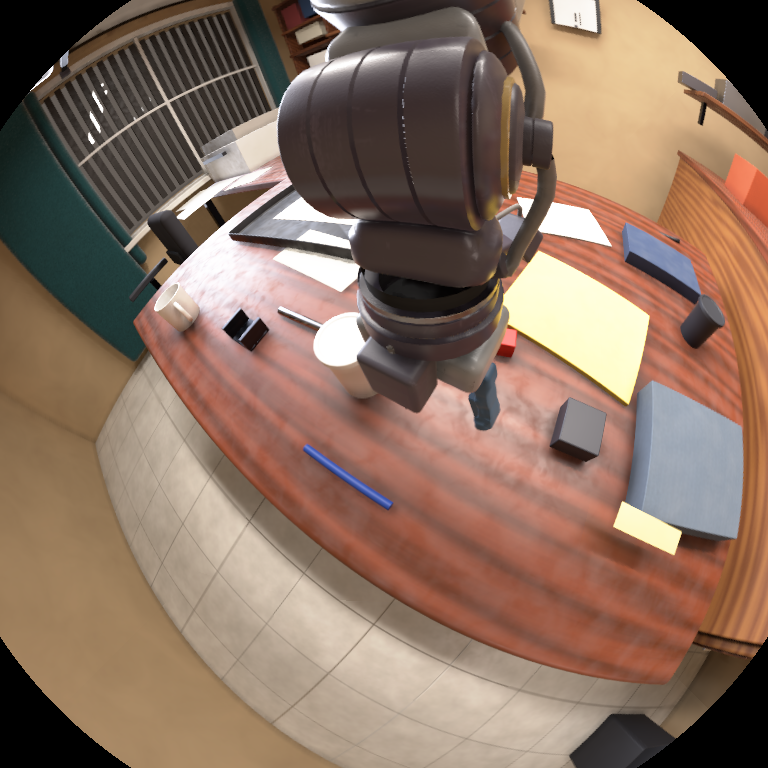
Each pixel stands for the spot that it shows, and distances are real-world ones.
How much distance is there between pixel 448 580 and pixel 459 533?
0.195 ft

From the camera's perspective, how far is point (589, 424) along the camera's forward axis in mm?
271

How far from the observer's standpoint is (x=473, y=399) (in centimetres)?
17.7

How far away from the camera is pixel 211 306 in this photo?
0.58 m

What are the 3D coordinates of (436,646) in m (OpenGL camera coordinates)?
(0.196, -0.981, -0.692)

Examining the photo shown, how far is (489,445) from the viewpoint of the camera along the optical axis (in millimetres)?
323

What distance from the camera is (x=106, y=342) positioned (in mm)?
1455

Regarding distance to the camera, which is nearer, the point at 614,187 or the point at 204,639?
the point at 204,639

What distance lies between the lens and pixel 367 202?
2.51 inches

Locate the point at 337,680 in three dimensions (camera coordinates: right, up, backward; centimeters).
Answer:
(-19.1, -121.9, -65.5)

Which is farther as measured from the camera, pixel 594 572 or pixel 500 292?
pixel 594 572

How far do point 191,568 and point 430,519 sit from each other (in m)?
1.48

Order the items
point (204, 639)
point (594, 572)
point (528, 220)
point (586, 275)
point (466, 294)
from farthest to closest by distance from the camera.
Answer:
point (204, 639) > point (586, 275) > point (594, 572) > point (466, 294) > point (528, 220)

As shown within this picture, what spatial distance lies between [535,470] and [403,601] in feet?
0.74

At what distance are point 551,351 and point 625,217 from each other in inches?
25.92

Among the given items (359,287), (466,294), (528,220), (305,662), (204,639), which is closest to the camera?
(528,220)

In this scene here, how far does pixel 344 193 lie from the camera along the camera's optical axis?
0.203 ft

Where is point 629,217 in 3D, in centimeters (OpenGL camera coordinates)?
(73.5, 49.8, -48.6)

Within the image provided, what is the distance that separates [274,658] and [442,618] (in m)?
1.19

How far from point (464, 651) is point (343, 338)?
1.16 meters

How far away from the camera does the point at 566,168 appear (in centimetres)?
140.5

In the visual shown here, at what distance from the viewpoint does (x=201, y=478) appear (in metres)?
1.19

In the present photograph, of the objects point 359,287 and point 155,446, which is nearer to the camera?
point 359,287
